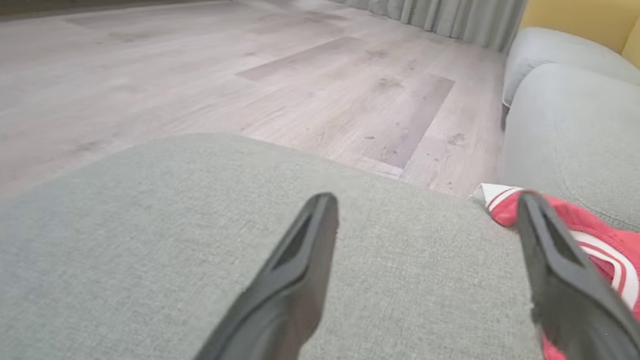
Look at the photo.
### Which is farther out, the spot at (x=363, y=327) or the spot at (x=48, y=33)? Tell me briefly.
The spot at (x=48, y=33) lies farther out.

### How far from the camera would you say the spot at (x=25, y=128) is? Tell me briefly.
Somewhere near 116.4 cm.

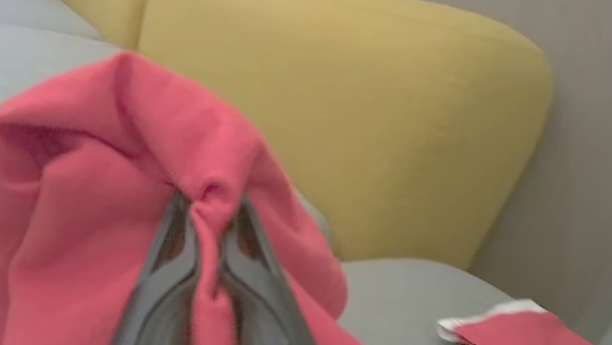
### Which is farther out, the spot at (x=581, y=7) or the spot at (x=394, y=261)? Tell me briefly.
The spot at (x=581, y=7) lies farther out.

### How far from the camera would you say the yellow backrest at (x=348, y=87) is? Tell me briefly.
Somewhere near 78.1 cm.

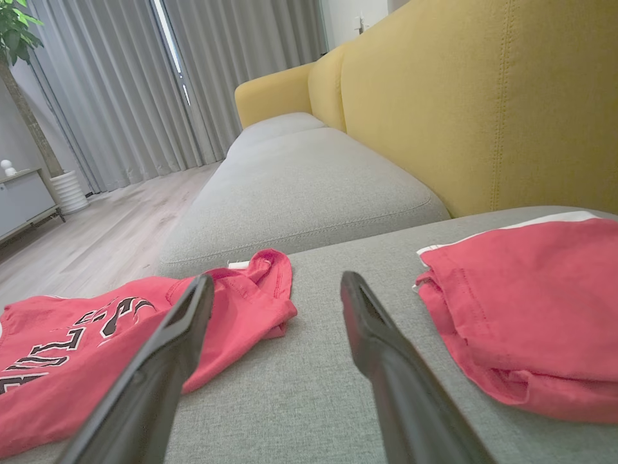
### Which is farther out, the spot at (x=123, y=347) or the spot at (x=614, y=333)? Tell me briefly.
The spot at (x=123, y=347) lies farther out.

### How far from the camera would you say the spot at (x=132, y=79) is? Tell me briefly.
Somewhere near 311.8 cm.

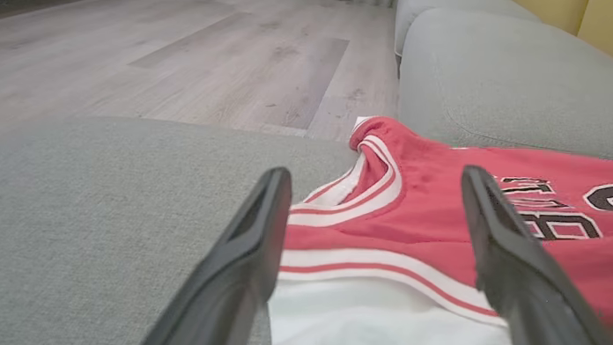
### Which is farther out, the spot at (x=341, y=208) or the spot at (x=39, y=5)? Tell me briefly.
The spot at (x=39, y=5) lies farther out.

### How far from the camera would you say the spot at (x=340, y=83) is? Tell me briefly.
Somewhere near 166.7 cm.

